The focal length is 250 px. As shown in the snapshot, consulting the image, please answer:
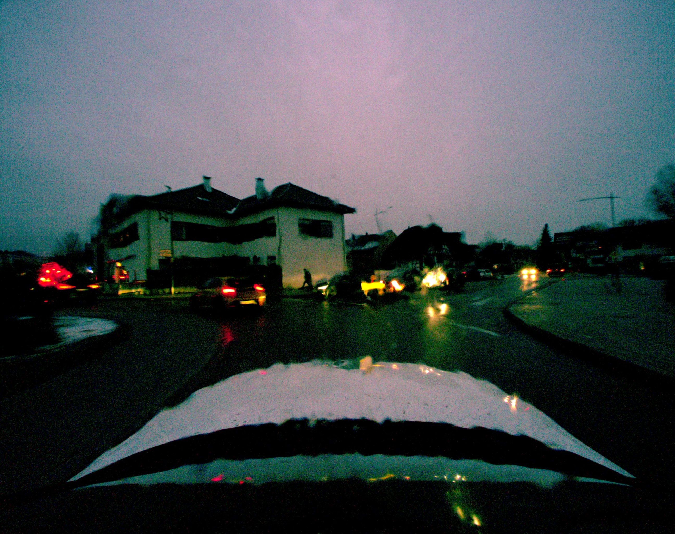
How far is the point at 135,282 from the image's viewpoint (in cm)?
1992

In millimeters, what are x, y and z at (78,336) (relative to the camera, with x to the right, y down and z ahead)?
(-5460, 1451, 5230)

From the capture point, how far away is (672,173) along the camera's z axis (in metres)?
13.2

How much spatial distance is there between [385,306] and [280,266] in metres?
13.0

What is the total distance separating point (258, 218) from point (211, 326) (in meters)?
18.4

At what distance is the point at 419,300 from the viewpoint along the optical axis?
12.6 m

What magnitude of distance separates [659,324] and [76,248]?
157 ft

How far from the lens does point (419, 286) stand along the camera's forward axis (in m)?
19.9

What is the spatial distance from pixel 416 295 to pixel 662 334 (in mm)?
10146

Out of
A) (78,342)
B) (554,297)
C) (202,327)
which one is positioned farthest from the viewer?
(554,297)

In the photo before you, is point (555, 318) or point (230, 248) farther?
point (230, 248)

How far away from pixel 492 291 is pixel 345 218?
49.3 ft

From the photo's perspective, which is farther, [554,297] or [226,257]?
[226,257]

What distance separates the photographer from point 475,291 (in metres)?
17.7

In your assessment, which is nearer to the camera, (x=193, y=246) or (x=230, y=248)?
(x=193, y=246)

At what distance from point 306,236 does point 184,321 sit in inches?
630

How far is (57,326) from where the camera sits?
4894 mm

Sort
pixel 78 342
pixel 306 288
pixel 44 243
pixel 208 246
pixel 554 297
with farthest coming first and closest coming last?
pixel 44 243 → pixel 208 246 → pixel 306 288 → pixel 554 297 → pixel 78 342

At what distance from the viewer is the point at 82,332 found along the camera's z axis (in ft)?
18.2

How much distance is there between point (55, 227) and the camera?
30.0 meters

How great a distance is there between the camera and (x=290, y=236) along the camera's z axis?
22232 mm

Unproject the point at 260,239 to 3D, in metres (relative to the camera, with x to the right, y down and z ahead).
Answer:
(-7.62, -2.43, 23.60)

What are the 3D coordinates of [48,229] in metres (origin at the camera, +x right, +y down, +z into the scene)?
(-34.57, -4.23, 29.74)
